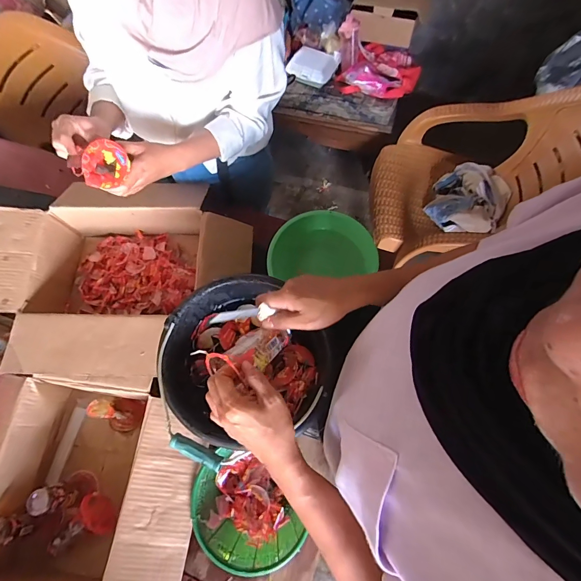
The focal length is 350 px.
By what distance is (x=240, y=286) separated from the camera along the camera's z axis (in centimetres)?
61.2

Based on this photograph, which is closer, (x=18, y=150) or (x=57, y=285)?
(x=57, y=285)

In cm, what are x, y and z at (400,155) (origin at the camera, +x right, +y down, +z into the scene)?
(43.7, -53.8, 138.8)

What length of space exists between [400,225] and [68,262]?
105.5 centimetres

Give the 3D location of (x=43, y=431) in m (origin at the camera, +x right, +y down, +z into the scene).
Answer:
(-0.473, 0.269, 0.666)

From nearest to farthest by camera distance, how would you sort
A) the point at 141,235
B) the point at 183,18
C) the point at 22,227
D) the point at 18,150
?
1. the point at 183,18
2. the point at 22,227
3. the point at 141,235
4. the point at 18,150

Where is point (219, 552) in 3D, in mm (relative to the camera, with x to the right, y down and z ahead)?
(-117, 431, 574)

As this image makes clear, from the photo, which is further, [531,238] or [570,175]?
[570,175]

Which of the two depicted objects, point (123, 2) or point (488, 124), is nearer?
point (123, 2)

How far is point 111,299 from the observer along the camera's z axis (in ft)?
2.633

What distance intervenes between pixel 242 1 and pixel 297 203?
3.859 feet

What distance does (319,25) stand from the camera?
1492mm

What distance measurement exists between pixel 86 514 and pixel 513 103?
1655 mm

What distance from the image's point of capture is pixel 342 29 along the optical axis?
1415mm

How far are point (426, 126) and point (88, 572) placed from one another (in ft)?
5.251

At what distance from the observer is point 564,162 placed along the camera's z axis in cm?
121.9

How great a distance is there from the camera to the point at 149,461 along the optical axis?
598mm

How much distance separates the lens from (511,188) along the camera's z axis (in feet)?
4.217

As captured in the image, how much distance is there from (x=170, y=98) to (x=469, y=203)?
101.6 centimetres

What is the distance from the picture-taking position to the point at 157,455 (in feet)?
1.986

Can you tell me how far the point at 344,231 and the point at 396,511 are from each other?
621 millimetres

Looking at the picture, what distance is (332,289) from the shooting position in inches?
17.33

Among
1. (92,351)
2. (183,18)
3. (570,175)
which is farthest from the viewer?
(570,175)
